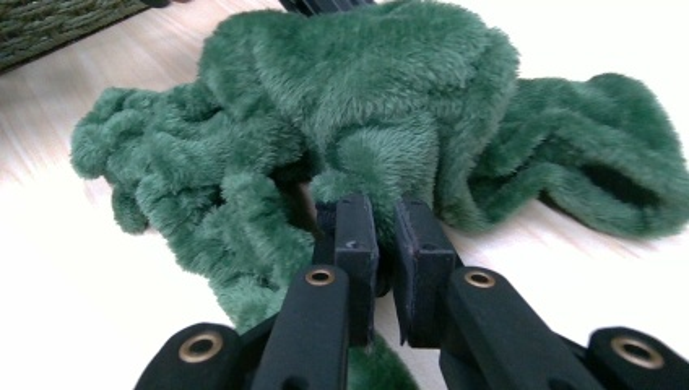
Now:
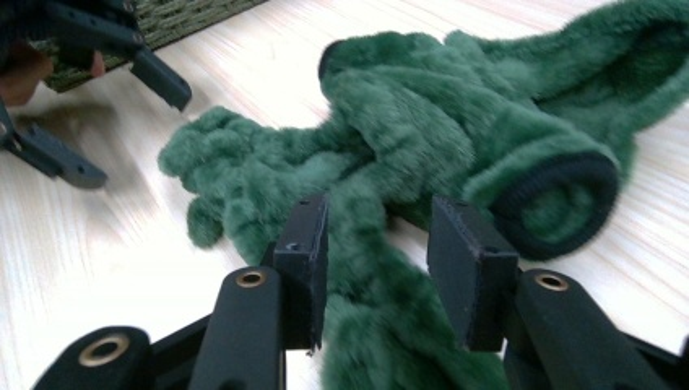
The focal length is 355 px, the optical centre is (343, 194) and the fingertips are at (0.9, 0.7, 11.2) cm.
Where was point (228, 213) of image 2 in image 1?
[140, 190]
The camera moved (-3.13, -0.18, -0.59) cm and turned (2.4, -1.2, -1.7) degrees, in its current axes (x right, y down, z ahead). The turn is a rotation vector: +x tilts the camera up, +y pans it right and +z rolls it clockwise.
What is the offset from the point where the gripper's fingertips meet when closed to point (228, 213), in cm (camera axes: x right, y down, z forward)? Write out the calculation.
In image 1: (140, 190)
Lens distortion: small
Corrected for the turn = (140, 190) rotated by (-2.4, 1.2, 1.7) degrees = (150, 199)
Disparity in x = 150 - 228 = -78 px
Pixels from centre = 150 - 343 = -193 px
Depth = (focal length · move right - pixels from centre · move ahead) / disparity = (355 · (-3.13) - (-193) · (-0.59)) / (-78) = (-1111.15 - 113.87) / (-78) = -1225.02 / (-78) = 15.7 cm
Right of the camera = (x - centre x) · depth / focal length = (228 - 343) · 15.7 / 355 = -5.1 cm
Down from the camera = (y - centre y) · depth / focal length = (213 - 194) · 15.7 / 355 = 0.8 cm
Offset = (right, down, depth) - fingertips = (-5.1, 0.8, 15.7) - (0.9, 0.7, 11.2) = (-6.0, 0.1, 4.5) cm
Between the fingers? no
